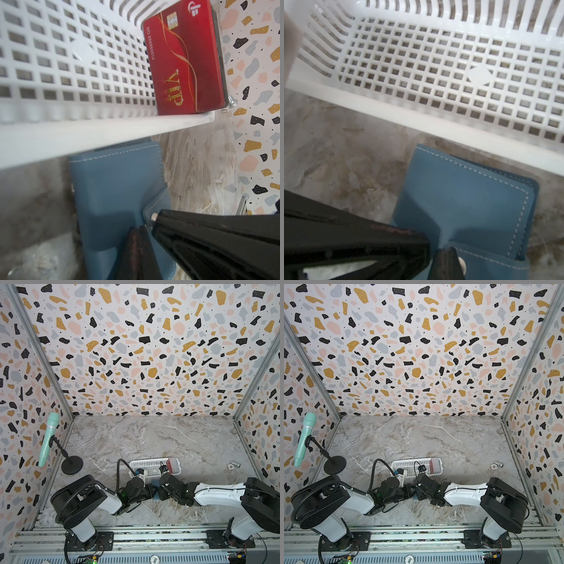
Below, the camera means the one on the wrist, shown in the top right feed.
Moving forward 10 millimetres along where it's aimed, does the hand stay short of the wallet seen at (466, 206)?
yep
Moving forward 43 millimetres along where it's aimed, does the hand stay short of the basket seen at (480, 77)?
yep
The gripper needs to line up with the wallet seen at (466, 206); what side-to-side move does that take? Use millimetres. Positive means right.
13
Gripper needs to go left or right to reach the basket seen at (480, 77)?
right
